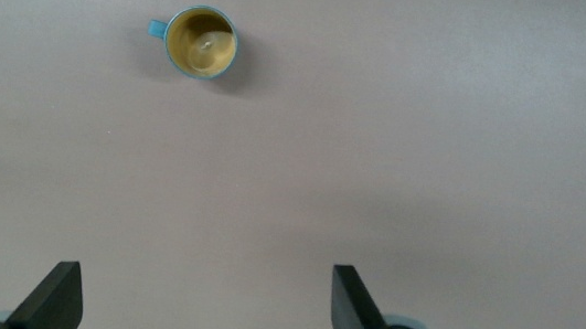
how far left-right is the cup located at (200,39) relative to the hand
left by 37 millimetres
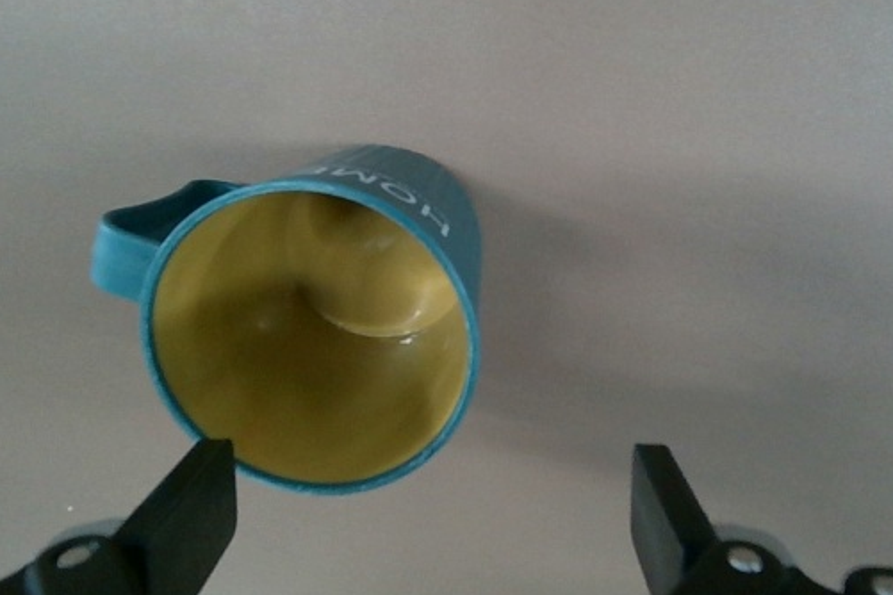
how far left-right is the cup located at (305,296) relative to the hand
left by 56 millimetres
